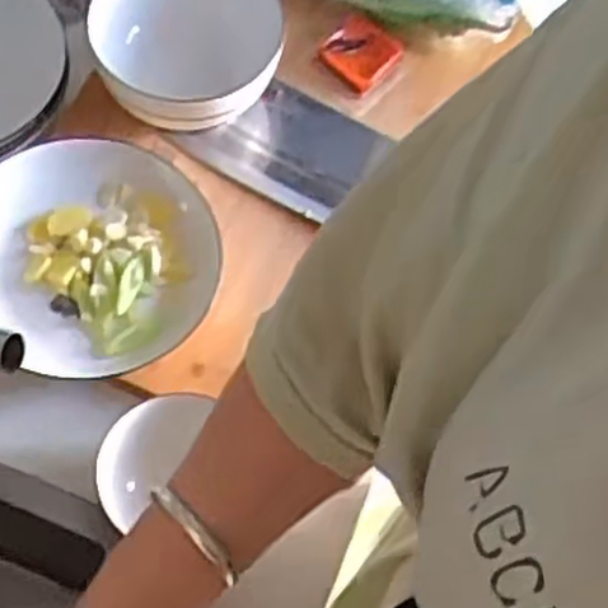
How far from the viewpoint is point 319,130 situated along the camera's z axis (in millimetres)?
844

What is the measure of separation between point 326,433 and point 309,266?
0.266 feet

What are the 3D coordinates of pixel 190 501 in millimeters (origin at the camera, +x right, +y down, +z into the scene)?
(-56, 97, 450)

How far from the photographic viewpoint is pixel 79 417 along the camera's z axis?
682 mm

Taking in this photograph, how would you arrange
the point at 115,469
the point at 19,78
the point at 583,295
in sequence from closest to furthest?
the point at 583,295, the point at 115,469, the point at 19,78

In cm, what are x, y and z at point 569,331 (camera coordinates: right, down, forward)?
(7.8, 0.9, 29.1)

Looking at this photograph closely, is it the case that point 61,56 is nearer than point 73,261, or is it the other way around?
point 73,261

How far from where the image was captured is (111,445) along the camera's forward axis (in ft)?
2.050

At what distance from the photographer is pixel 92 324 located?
27.03 inches

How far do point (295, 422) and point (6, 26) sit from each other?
1.795ft

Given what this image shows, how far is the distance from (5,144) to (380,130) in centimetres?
33.2

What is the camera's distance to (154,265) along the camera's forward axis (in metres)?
0.716

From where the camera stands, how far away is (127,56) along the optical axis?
78.7cm

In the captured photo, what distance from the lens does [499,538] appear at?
32.4 cm

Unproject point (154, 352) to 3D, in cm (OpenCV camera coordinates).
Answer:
(-11.0, 3.6, 67.2)

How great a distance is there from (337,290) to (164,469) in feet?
0.903

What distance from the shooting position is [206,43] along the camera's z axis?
2.685 ft

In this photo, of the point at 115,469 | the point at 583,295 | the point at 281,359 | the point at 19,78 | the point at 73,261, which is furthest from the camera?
the point at 19,78

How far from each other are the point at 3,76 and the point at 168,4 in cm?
15.9

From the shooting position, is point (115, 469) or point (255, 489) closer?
point (255, 489)

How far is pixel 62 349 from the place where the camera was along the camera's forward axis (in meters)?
0.672

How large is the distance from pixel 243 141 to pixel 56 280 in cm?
22.2
